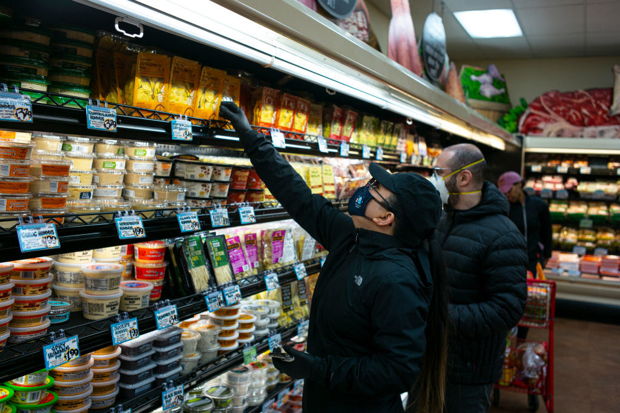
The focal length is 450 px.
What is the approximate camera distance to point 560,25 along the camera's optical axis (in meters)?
6.51

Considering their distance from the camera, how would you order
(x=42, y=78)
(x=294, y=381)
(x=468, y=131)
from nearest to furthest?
1. (x=42, y=78)
2. (x=294, y=381)
3. (x=468, y=131)

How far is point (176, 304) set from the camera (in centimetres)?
192

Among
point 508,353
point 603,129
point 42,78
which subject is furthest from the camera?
point 603,129

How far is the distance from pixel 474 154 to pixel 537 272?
2.43 meters

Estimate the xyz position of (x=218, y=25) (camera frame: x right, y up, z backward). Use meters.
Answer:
(-0.34, 0.67, -1.68)

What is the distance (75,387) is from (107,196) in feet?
2.37

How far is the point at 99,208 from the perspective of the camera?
1.67m

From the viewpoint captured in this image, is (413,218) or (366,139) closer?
(413,218)

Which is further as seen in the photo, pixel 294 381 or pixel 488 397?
pixel 294 381

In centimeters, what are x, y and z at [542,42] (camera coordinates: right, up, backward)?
(381, 269, -736)

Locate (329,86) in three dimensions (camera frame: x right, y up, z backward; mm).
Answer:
(103, 648, -2424)

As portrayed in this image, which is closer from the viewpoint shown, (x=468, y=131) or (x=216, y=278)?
(x=216, y=278)

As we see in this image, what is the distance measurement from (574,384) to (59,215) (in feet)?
16.3

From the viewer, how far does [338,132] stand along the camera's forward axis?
10.1 ft

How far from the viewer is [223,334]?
2416mm

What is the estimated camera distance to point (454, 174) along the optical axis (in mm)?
2572

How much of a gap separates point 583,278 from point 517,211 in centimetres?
238

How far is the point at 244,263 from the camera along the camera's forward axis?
2.50 meters

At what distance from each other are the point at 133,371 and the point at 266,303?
1.06m

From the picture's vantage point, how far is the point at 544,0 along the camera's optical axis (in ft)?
18.6

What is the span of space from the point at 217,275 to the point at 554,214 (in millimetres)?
6600

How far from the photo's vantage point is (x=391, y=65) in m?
2.67
